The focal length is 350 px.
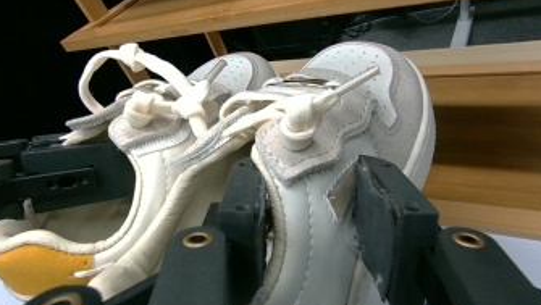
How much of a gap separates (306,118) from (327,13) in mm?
135

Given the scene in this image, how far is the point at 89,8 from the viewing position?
1.097 ft

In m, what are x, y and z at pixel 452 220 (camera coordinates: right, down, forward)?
(0.142, 0.053, 0.266)

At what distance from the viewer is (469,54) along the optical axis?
1.415ft

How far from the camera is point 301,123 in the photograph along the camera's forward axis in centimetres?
8.8

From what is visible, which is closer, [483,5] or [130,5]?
[130,5]

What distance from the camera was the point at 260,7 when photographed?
0.726 ft

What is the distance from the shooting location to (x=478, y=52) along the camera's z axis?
1.404ft

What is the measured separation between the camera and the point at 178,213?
9.9 cm

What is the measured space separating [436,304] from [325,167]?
41 mm

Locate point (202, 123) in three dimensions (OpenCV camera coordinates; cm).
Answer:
(-2.3, -1.0, 12.0)

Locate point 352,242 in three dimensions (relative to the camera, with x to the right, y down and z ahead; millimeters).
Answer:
(22, 24, 94)

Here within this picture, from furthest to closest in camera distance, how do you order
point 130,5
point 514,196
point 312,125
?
1. point 130,5
2. point 514,196
3. point 312,125

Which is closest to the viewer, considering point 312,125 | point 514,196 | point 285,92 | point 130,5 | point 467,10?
point 312,125

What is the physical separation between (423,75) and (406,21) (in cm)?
157.3

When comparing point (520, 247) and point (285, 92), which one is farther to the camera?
point (520, 247)

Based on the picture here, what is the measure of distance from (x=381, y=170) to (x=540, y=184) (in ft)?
0.85

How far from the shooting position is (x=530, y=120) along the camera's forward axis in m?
0.32

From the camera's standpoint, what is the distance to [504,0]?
64.91 inches

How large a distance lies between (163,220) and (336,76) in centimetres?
8.5

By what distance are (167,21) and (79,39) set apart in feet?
0.35

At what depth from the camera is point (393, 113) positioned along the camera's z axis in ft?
0.44

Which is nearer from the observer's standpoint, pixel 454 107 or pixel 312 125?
pixel 312 125
